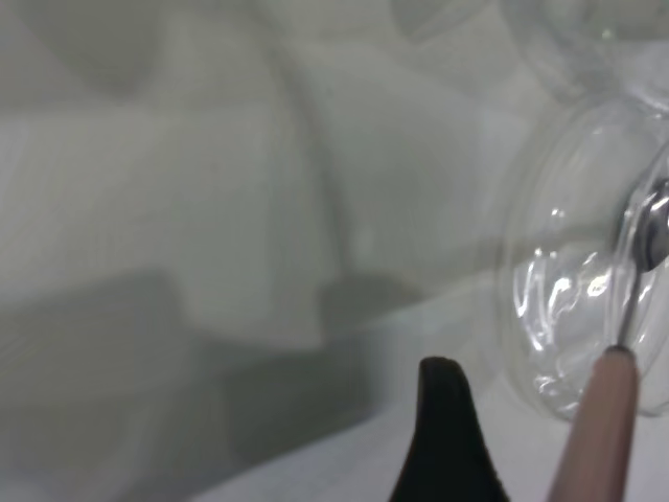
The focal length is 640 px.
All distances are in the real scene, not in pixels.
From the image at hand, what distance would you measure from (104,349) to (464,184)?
0.08 m

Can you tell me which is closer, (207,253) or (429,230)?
(207,253)

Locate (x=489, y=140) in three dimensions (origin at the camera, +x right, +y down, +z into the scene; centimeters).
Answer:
(3.3, -2.7, 14.5)

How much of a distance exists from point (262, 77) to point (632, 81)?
0.406 feet

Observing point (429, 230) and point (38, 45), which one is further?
point (429, 230)

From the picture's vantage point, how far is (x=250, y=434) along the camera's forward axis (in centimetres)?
11.5

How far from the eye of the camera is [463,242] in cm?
14.5

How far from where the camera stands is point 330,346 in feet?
0.41

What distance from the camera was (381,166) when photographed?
12.4 cm

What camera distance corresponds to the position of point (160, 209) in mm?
96

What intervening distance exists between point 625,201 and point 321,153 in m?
0.11

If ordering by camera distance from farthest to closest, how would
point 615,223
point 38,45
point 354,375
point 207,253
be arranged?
point 615,223 → point 354,375 → point 207,253 → point 38,45

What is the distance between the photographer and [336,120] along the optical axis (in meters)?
0.12

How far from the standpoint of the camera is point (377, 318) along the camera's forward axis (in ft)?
0.43

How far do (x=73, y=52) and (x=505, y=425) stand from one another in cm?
13.6

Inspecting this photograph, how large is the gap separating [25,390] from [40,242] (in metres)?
0.02

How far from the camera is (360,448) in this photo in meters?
0.13

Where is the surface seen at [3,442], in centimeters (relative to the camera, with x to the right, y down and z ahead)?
(-4.5, 2.5, 8.7)

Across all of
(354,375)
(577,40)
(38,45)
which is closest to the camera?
(38,45)

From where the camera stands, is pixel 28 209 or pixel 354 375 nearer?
pixel 28 209

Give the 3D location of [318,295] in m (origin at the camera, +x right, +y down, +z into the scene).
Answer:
(-0.004, 0.007, 0.119)

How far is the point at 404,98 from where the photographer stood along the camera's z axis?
0.412 feet
